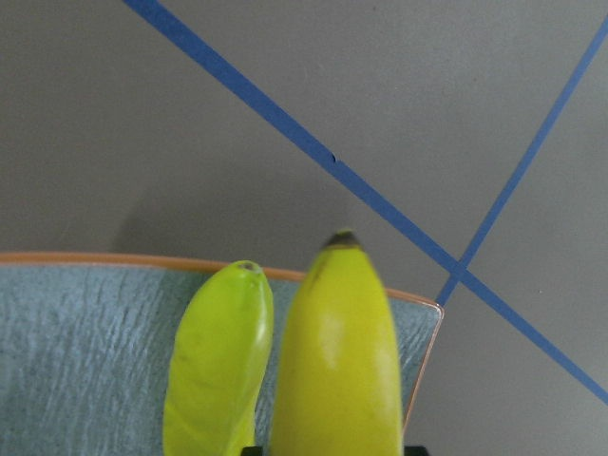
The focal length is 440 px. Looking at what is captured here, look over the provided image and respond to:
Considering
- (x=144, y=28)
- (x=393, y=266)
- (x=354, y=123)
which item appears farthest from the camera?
(x=393, y=266)

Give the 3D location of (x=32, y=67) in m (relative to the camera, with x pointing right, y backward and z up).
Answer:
(-0.112, -0.182, 0.067)

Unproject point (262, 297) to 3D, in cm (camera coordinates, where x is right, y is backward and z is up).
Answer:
(-1.5, -15.6, -2.4)

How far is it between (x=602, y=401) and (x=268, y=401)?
42.2 cm

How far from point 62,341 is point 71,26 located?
0.423ft

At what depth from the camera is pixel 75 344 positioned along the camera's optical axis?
16.1cm

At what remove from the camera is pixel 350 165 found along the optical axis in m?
0.260

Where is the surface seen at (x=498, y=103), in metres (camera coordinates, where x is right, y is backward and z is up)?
(0.133, -0.302, 0.087)

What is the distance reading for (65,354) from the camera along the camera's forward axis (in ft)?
0.528

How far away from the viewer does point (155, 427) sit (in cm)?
18.8

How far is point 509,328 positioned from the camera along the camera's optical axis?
0.361 m

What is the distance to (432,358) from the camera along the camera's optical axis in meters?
0.328

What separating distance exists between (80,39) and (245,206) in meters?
0.106

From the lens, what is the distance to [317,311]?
138mm

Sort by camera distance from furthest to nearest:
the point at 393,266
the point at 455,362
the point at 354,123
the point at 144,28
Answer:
the point at 455,362 → the point at 393,266 → the point at 354,123 → the point at 144,28

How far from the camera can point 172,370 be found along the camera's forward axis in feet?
0.546

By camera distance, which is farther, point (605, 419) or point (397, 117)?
point (605, 419)

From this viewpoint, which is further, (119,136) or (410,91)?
(410,91)

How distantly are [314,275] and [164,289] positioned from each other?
0.059 metres

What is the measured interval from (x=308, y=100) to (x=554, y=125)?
0.210 m

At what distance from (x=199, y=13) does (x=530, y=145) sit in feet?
0.821

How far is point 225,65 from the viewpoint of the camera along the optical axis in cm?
21.6

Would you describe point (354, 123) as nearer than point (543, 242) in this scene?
Yes
